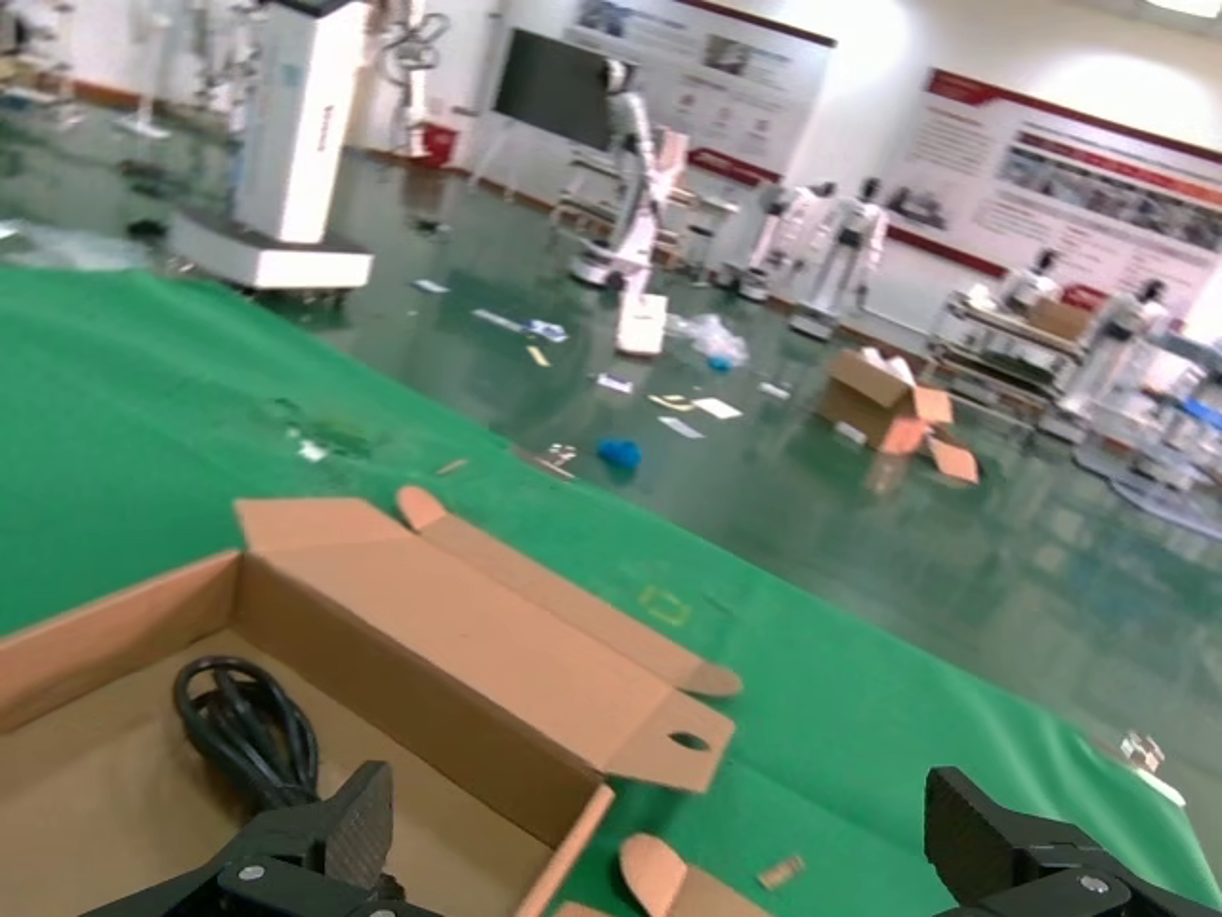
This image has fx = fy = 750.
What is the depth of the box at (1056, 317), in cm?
565.9
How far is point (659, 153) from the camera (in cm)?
539.4
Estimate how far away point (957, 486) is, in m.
4.175
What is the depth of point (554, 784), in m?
0.368
